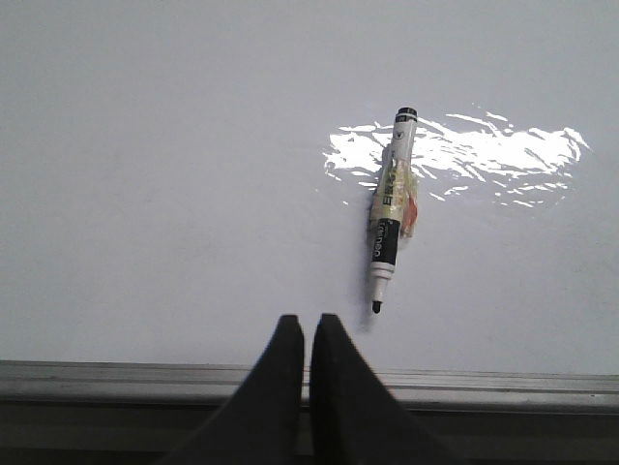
Q: Depth estimate for pixel <548, 56>, please.
A: Roughly 14.7 in
Q: Which of pixel <281, 248> or pixel <280, 437> is the shorter distance from the camera?
A: Pixel <280, 437>
Q: Camera distance of pixel <118, 121>?
A: Roughly 13.3 in
Q: Find the distance between pixel <473, 410> and the camera.
A: Roughly 11.0 in
Q: is pixel <285, 264> behind pixel <264, 56> depth-wise
A: No
